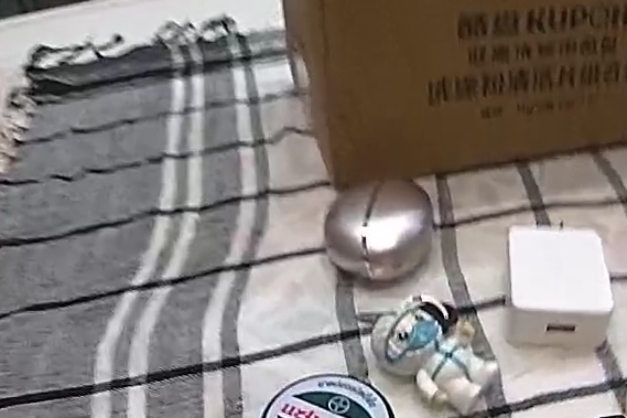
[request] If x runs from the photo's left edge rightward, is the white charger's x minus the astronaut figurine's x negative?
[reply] No.
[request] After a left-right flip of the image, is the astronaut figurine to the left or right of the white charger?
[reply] Right.
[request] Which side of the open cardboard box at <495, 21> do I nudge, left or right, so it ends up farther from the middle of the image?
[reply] Left.
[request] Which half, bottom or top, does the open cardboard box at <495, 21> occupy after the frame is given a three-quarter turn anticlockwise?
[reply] Bottom.
